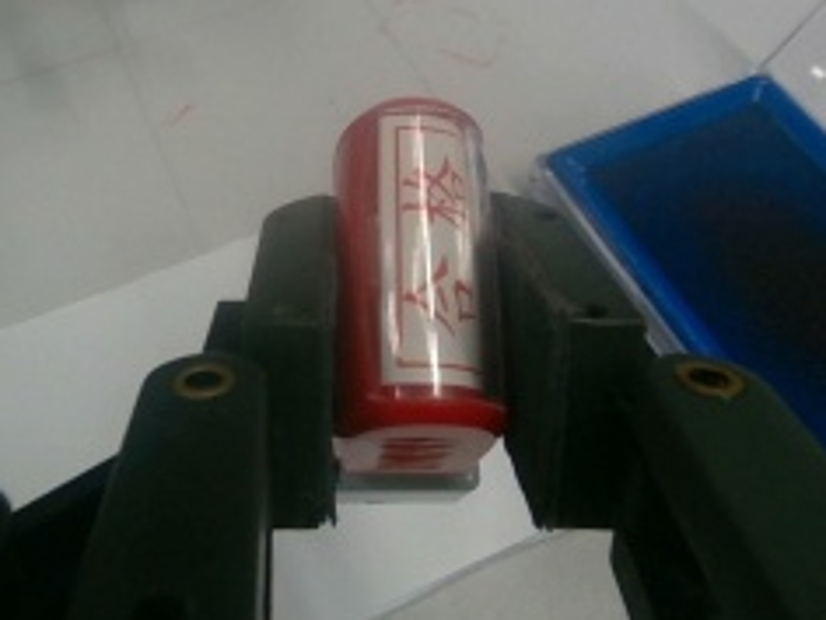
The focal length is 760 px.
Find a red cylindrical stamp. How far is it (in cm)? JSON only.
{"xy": [418, 418], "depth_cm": 8.2}
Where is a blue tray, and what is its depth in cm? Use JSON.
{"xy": [799, 281], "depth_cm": 20.3}
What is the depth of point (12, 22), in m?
0.280
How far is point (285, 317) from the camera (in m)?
0.076
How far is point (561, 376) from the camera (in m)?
0.074
